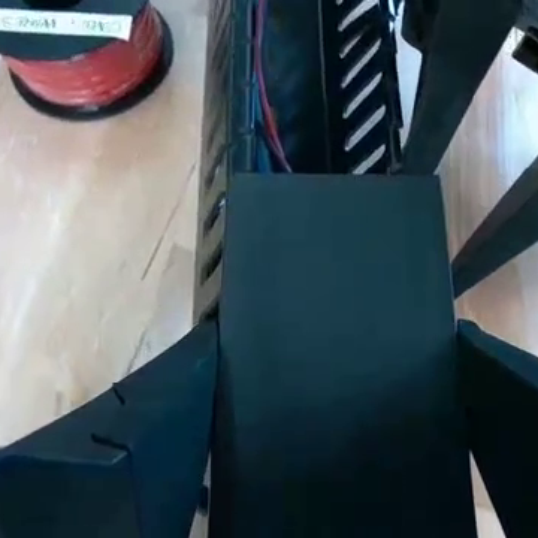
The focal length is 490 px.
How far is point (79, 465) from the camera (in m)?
0.050
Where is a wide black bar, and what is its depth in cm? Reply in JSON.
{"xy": [341, 456], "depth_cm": 8.9}
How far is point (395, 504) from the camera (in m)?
0.087
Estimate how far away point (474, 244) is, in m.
0.155
